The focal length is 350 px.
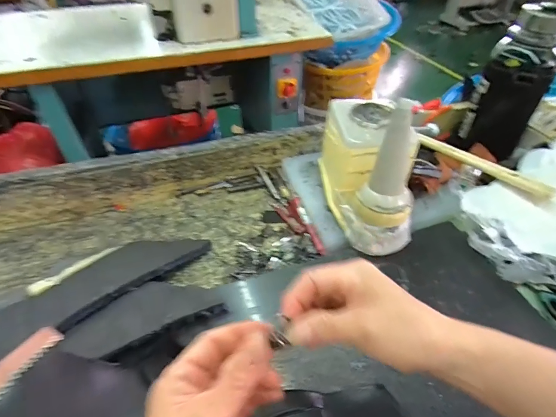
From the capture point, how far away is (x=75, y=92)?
5.204 ft

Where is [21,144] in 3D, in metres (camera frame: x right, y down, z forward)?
(-0.971, -0.243, 1.350)

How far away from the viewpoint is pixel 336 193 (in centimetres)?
50.1

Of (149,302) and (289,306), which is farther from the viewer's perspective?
(149,302)

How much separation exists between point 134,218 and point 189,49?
2.677 feet

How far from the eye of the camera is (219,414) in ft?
0.614

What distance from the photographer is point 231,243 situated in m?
0.517

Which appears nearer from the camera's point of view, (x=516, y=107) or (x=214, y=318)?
(x=214, y=318)

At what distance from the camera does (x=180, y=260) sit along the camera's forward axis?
1.550 feet

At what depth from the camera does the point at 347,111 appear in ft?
1.591

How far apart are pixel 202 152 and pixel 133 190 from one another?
4.97 inches

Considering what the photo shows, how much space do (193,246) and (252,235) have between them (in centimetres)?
8.8

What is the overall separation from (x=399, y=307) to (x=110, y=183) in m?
0.475

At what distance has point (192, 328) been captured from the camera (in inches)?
14.88

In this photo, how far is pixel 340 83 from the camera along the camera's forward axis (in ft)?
4.751

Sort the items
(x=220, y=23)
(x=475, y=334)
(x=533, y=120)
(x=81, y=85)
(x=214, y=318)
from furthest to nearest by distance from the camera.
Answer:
(x=81, y=85)
(x=220, y=23)
(x=533, y=120)
(x=214, y=318)
(x=475, y=334)

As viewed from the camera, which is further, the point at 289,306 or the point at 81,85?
the point at 81,85

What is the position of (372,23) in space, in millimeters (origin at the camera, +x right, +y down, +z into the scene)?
(421, -822, 1528)

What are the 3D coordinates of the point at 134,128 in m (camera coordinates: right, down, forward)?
(-0.742, -0.416, 1.829)

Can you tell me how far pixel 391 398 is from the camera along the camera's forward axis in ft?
1.089

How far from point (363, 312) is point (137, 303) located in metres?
0.270

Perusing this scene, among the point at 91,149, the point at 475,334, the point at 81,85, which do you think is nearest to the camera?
the point at 475,334

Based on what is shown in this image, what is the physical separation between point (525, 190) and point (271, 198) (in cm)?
37.9
